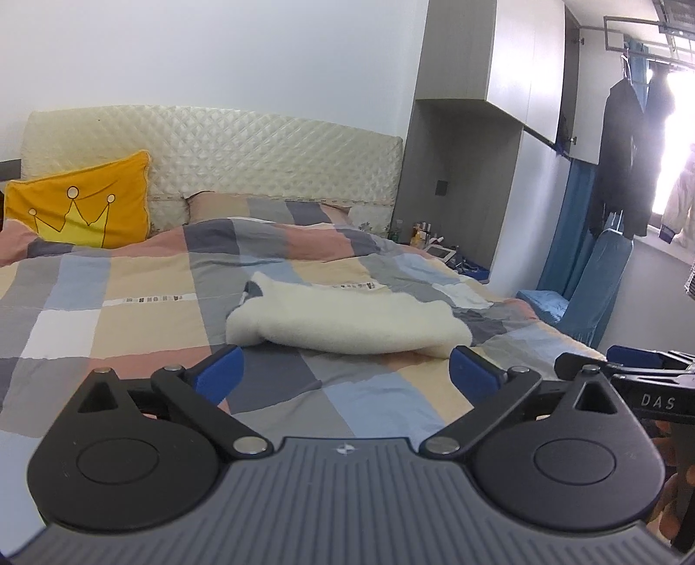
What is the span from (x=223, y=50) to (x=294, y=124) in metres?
0.485

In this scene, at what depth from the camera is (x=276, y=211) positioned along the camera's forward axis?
1237 millimetres

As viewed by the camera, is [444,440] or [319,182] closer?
[444,440]

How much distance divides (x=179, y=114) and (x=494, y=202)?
1.561 meters

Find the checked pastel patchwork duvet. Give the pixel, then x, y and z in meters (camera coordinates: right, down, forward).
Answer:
[130,313], at (-0.468, 0.086, 0.594)

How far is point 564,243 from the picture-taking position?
1881 mm

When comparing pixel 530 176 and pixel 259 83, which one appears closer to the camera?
pixel 259 83

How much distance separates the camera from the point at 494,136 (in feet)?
5.002

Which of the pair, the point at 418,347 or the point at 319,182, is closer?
the point at 418,347

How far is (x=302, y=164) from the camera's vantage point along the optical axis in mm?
1357

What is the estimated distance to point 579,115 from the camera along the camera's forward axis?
1.634 meters

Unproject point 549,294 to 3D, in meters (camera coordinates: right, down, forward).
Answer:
(1.216, 0.128, 1.684)

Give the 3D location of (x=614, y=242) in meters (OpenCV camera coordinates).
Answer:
(1.266, -0.145, 1.153)

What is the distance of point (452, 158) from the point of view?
1.789m

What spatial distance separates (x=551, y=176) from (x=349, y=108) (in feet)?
4.191

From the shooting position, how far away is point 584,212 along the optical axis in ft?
5.708

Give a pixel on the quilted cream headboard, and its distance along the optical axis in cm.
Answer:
(261, 152), 125.8 cm

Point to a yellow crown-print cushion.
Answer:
(83,208)

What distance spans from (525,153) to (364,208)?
3.045 feet

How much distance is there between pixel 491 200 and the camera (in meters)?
1.607
